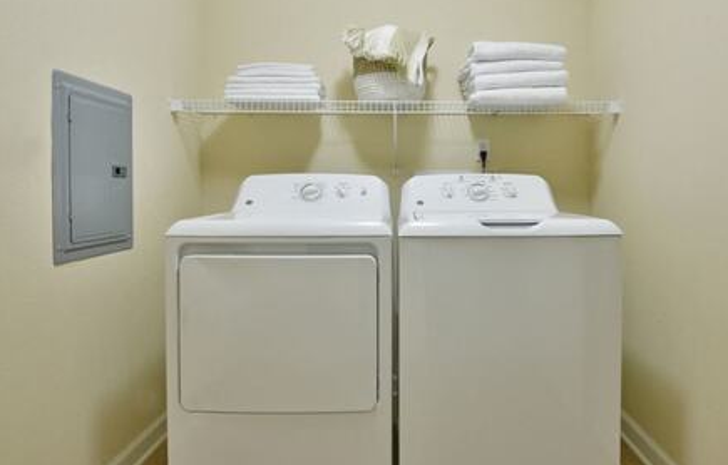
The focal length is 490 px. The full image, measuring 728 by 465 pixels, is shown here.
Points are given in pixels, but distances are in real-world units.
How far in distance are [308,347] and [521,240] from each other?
66 cm

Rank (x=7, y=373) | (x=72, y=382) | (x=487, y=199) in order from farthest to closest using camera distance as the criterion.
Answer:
(x=487, y=199) > (x=72, y=382) > (x=7, y=373)

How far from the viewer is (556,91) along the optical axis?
69.9 inches

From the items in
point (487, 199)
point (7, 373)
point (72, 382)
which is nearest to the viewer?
point (7, 373)

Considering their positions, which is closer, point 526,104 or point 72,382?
point 72,382

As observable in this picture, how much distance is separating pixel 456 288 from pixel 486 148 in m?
0.99

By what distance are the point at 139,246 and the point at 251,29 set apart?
1098mm

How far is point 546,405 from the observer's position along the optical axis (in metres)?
1.38

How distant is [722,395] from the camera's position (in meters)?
1.29

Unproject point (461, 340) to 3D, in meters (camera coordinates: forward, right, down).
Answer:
(1.38, 0.28, 0.30)

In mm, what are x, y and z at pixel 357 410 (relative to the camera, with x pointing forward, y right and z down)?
(1416, -14, 497)

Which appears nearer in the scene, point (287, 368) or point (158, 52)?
point (287, 368)

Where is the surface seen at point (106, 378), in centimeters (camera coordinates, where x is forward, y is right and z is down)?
(160, -79, 45)

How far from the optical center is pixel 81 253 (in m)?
1.45

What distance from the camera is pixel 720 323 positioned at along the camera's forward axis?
4.23 ft

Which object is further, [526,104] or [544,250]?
[526,104]

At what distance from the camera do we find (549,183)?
86.1 inches

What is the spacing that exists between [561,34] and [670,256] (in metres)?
1.15

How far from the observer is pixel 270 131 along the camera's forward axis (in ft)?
7.31

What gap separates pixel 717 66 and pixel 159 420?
2.22 meters

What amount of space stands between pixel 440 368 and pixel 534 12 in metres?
1.65

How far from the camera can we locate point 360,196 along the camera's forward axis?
172 cm

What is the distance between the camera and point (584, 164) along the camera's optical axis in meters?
2.17
